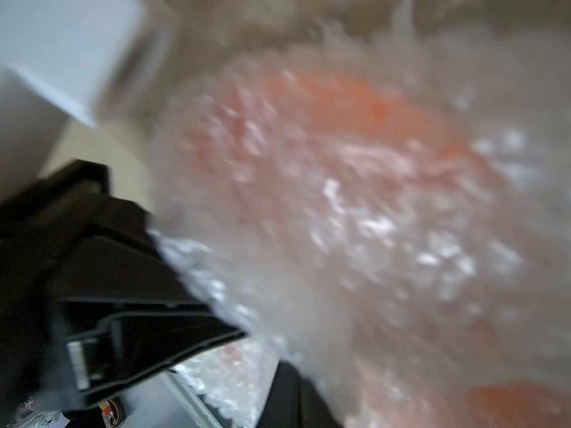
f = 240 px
**Question:** Depth reading at the point at (308, 32), in centimeters?
**Answer:** 6.9 cm

**Question:** Taking depth into account, what's the distance between the point at (308, 32) and the point at (326, 386), in centimeters?
**Answer:** 9.7 cm

**Question:** Where along the depth axis is the point at (326, 386), counting from the camera, in centimeters?
**Answer:** 7.1 cm

**Question:** How far into the scene is the point at (370, 18), counting from the camera, in centimeters?
**Answer:** 6.1 cm

**Question:** Next: depth of the point at (215, 41) minus depth of the point at (314, 16). Measure in centimeters.
**Answer:** 2.3 cm

**Question:** Is the point at (300, 340) less than 20 cm away from where the picture was taken?
**Answer:** Yes

**Question:** Estimate the distance from the camera to the point at (127, 219). Measure in centimeters.
**Answer:** 9.5 cm

